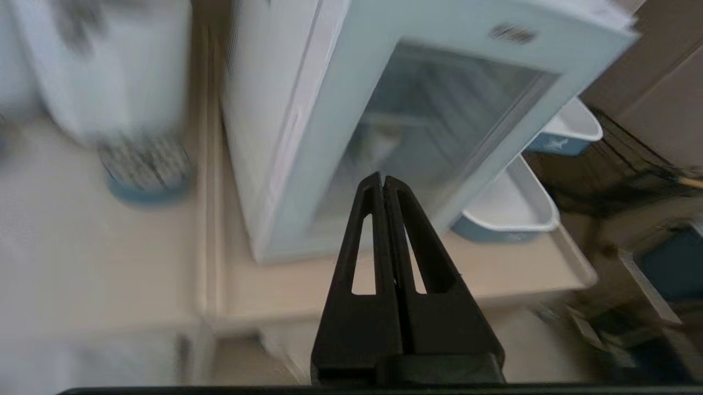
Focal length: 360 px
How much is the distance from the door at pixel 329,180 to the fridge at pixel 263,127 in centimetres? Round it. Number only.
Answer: 11
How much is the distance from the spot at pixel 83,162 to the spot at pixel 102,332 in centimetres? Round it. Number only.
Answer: 27
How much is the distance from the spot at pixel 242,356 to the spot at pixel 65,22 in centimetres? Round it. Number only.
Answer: 81
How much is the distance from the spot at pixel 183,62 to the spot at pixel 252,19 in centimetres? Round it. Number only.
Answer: 17
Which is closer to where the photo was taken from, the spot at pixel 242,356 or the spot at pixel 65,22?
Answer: spot at pixel 65,22
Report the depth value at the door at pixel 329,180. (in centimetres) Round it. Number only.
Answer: 45
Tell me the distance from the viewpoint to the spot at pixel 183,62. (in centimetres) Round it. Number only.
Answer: 57
